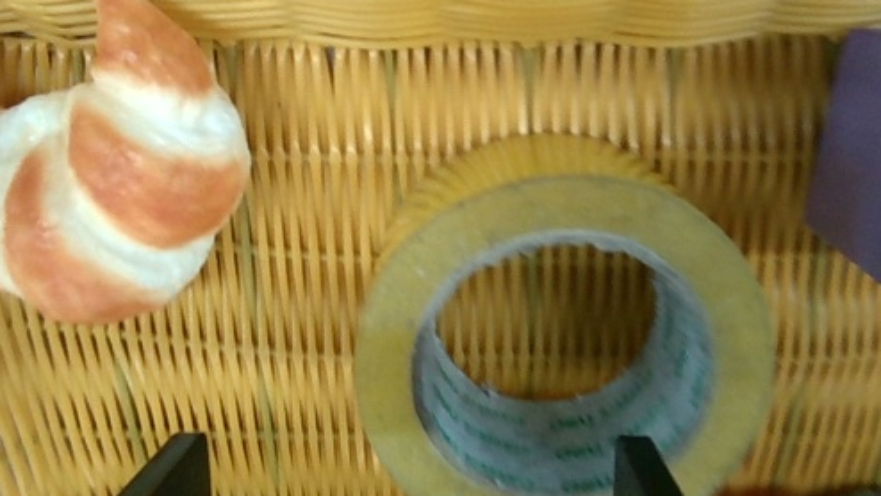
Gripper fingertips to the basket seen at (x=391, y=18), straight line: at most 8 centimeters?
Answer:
No.
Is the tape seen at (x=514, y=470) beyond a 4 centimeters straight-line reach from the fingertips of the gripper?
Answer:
Yes.
